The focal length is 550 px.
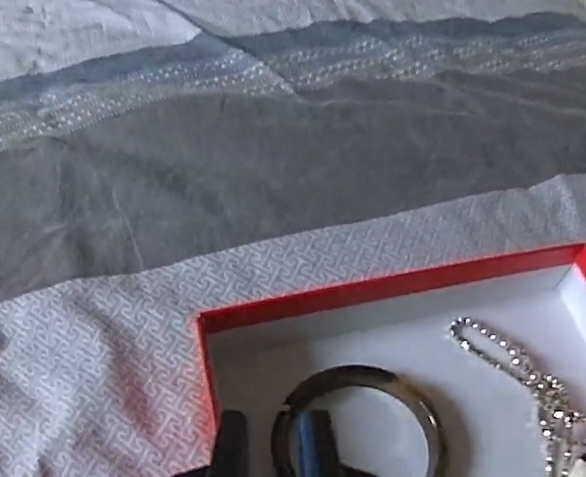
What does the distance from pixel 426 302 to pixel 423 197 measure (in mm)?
89

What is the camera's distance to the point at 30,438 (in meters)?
0.21

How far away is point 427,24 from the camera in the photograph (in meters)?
0.52

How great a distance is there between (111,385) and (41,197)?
5.74 inches

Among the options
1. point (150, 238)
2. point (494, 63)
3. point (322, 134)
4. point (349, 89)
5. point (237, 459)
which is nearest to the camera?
point (237, 459)

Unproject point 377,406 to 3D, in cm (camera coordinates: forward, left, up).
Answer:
(23.9, -3.9, -7.5)

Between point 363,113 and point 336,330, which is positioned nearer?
point 336,330

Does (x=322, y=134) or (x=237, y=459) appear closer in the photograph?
(x=237, y=459)

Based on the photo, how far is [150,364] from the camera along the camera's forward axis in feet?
0.81

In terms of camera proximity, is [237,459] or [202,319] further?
[202,319]

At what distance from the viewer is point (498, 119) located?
1.302 ft

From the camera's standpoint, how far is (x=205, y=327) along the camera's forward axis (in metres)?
0.23

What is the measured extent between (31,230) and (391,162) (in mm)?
226

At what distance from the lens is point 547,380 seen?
24.7cm

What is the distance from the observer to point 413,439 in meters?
0.23

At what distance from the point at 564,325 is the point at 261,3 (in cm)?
42.3

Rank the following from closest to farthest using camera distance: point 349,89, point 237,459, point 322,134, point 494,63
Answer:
point 237,459 → point 322,134 → point 349,89 → point 494,63

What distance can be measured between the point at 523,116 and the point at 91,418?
37.2 centimetres

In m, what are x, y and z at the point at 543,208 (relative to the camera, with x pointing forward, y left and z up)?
(0.332, -0.162, 0.022)

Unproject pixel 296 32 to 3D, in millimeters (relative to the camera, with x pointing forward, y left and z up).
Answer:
(479, -4, 188)

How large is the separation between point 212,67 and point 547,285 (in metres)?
0.30

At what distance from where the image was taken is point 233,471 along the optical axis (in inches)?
3.65

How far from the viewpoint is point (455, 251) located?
0.30m
